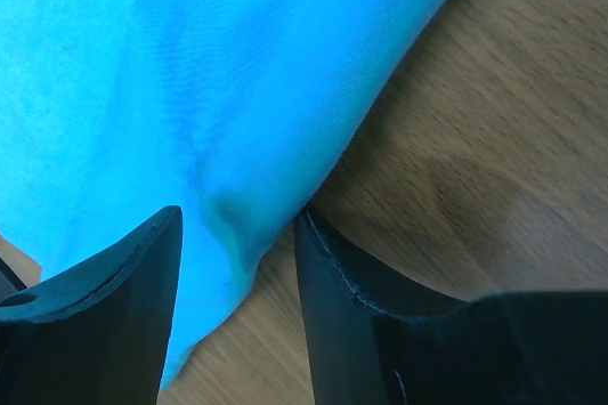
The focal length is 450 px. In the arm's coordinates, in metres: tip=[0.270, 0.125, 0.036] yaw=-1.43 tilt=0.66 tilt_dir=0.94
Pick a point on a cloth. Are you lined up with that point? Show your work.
Cloth: at (115, 49)
Going straight down, the gripper lands at: (237, 214)
Error right in the image ≈ -0.055 m
Error up in the image ≈ 0.048 m
Image right, in the arm's axes = (cos(yaw), sin(yaw)) = (cos(-1.43), sin(-1.43)) = (0.140, -0.990)
Image up, in the arm's axes = (-sin(yaw), cos(yaw)) = (0.990, 0.140)
Move = error right · image right + error up · image up = -0.055 · (0.140, -0.990) + 0.048 · (0.990, 0.140) = (0.040, 0.061) m
Goal = tip + move = (0.270, 0.125) + (0.040, 0.061) = (0.310, 0.186) m
Length of the move = √(0.040² + 0.061²) = 0.073 m
Lined up (within 0.02 m)? 0.073 ≥ 0.02, so no
